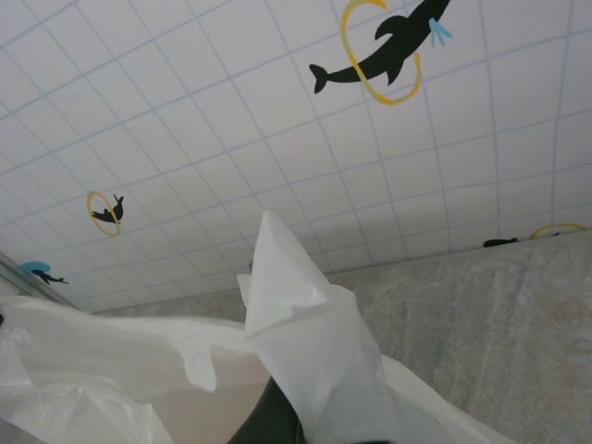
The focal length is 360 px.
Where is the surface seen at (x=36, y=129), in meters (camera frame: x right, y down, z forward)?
(-0.395, -0.140, 0.537)

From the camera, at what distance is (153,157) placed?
1.796 ft

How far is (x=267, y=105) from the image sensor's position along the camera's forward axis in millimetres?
469

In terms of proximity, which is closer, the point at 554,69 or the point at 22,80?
the point at 554,69

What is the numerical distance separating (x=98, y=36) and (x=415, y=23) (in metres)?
0.372

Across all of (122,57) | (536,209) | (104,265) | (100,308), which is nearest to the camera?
(122,57)

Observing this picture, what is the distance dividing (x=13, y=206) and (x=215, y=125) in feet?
1.507

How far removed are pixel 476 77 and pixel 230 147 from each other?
32.5cm

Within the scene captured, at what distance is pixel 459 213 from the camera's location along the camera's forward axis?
1.793 feet

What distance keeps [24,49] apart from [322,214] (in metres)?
0.458

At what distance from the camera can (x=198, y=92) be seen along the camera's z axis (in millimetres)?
468

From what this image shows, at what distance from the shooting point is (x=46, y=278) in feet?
2.679

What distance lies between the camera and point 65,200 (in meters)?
0.635

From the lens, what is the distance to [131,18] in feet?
1.365

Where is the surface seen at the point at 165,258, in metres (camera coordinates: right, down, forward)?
(-0.265, 0.071, 0.712)

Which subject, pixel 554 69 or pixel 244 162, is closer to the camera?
pixel 554 69

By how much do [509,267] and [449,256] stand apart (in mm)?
87

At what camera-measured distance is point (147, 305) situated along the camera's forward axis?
2.650 ft

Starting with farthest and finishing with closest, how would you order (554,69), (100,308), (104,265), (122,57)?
1. (100,308)
2. (104,265)
3. (122,57)
4. (554,69)

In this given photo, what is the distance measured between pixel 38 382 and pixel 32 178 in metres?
0.500

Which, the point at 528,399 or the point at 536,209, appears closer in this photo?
the point at 528,399

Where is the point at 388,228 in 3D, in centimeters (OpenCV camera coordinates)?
(14.5, 0.9, 58.6)

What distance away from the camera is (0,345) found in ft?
0.793
